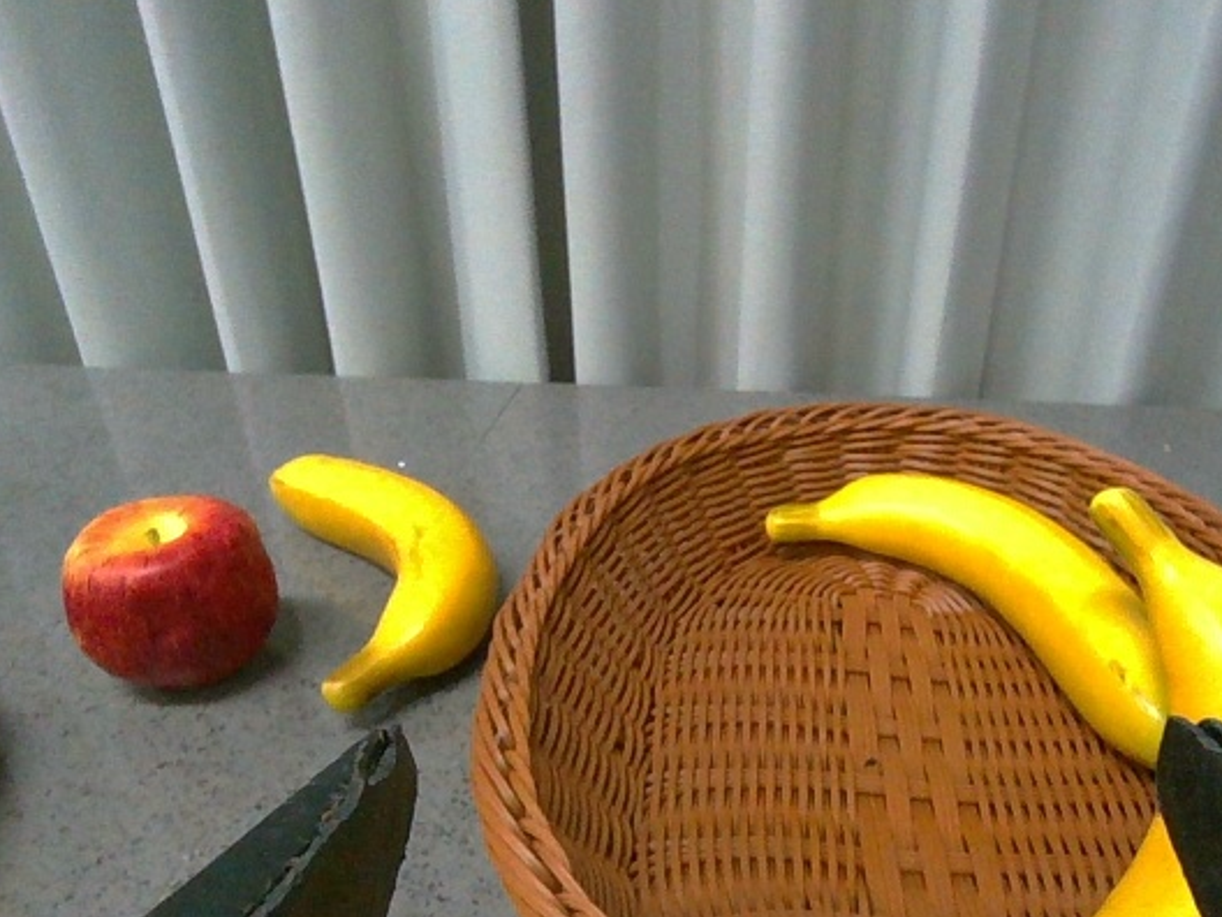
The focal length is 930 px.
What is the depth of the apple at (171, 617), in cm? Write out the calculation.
Real span ≈ 7.1 cm
Opposite edges: (164, 496), (176, 685)
Apparent span = √((176 - 164)² + (685 - 496)²) = 189 px
Distance from the camera = focal length × real span / apparent span = 930 × 7.1 / 189 = 34.9 cm
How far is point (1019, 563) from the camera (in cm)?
34.8
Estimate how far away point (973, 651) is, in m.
0.355
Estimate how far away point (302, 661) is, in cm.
36.5
